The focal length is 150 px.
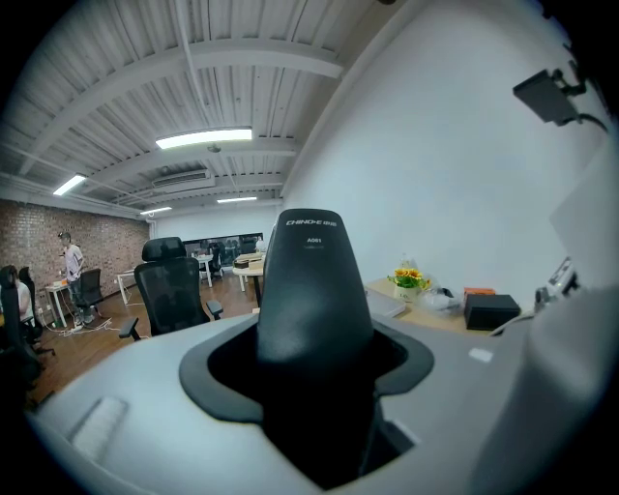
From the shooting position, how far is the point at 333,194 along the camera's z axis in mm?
1770

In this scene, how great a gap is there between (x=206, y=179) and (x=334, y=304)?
12.962ft

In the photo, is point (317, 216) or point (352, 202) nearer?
point (317, 216)

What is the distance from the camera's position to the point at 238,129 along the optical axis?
127.5cm

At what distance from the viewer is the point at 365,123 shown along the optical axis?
1.030 meters

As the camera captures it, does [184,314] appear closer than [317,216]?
No

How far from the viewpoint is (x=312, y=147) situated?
2.115 metres

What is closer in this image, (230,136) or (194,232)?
(230,136)

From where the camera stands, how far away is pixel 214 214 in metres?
4.114

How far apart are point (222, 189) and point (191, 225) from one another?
5.002 ft

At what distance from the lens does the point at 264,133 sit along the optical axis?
2.184m

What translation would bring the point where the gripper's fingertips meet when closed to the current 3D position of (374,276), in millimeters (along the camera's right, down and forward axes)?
(591, 217, 1116)

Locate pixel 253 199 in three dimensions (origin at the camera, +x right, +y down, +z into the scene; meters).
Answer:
(-1.742, -1.499, 4.451)

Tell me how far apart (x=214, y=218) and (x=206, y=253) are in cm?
111.5

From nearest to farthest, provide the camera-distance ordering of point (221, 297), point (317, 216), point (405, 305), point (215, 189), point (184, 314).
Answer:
point (317, 216) → point (405, 305) → point (184, 314) → point (221, 297) → point (215, 189)

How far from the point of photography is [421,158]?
675 mm

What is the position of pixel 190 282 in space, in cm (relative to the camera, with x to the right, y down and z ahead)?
(-92.7, 29.2, 95.1)

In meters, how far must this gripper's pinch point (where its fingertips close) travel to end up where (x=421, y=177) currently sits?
1.020

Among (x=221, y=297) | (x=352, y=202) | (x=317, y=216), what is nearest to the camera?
(x=317, y=216)

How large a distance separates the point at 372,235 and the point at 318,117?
169.1 centimetres

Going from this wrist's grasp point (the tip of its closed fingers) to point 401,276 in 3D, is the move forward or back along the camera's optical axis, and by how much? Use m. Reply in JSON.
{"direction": "forward", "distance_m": 0.550}

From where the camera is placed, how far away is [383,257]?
110.7 cm

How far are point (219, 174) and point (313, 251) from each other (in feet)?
14.620

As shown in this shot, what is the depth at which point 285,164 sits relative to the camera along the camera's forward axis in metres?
3.487

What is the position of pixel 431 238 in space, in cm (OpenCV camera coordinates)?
(72.8, -4.4, 70.6)

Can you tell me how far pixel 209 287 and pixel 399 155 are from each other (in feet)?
14.198

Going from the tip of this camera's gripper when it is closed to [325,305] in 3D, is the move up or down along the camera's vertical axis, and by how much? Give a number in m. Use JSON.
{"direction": "up", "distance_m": 0.022}
